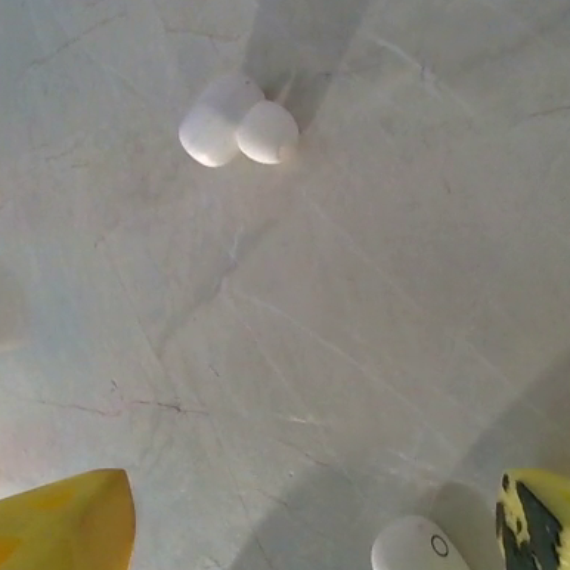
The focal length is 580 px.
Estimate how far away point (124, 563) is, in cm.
9.1
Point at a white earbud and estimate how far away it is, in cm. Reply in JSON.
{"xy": [231, 120], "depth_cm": 11.6}
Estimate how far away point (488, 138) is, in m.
0.094
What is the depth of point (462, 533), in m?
0.109
